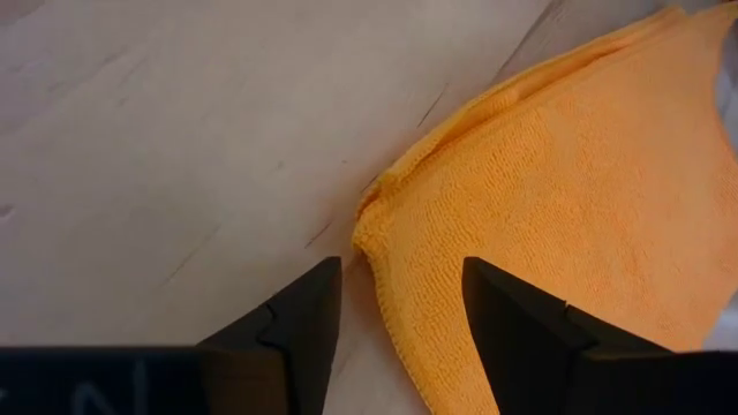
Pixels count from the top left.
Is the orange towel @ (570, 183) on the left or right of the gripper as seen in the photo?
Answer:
right
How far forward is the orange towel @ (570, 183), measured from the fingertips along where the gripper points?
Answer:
8.2 cm
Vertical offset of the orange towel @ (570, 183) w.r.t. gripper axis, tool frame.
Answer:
0.5 cm up
